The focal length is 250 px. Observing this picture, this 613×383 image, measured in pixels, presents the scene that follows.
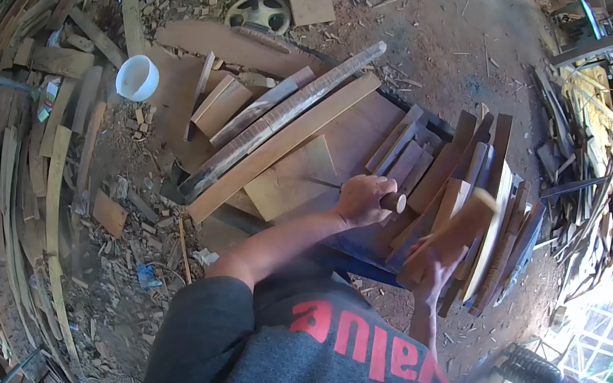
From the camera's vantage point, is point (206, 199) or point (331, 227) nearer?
point (331, 227)

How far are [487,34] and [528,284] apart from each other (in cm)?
233.8

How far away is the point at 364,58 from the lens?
567mm

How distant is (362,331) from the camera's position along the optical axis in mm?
232

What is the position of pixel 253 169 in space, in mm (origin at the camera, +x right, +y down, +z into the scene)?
(-124, -50, 568)

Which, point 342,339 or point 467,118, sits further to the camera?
point 467,118

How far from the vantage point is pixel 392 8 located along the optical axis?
124.2cm

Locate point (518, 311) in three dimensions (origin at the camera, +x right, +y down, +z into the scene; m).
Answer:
(2.014, 1.189, 1.518)

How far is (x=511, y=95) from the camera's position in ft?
4.522

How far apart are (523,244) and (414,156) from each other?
0.494 m

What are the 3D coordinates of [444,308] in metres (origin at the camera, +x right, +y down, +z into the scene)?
(0.400, 0.351, 0.591)

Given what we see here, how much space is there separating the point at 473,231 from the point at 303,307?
0.965ft

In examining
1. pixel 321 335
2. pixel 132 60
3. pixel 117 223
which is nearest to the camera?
pixel 321 335

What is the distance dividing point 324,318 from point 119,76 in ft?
2.331

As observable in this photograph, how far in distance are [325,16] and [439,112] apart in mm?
906

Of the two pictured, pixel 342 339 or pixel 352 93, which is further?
pixel 352 93

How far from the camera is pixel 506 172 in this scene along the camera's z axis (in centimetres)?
53.9

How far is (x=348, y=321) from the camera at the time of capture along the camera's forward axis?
0.233 metres

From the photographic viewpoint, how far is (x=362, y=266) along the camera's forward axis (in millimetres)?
642

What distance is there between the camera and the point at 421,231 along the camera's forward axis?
1.907 ft

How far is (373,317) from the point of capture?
26.3cm

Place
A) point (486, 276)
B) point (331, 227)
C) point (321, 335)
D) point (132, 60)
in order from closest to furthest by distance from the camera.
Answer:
point (321, 335) < point (331, 227) < point (132, 60) < point (486, 276)

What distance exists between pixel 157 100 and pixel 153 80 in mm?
85
